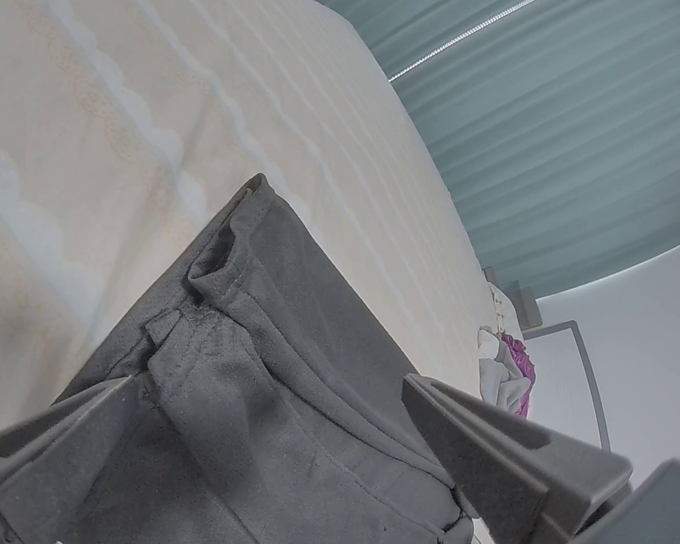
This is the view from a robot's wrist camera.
camera range to the spot at pixel (49,28): 3 in
farther from lens, the spot at pixel (58,243) or the spot at pixel (197,216): the spot at pixel (197,216)
the spot at pixel (186,22)/the spot at pixel (60,254) closer to camera: the spot at pixel (60,254)
depth reading for the spot at pixel (316,39): 18 in
the spot at pixel (367,328) distance from viewpoint: 9 in
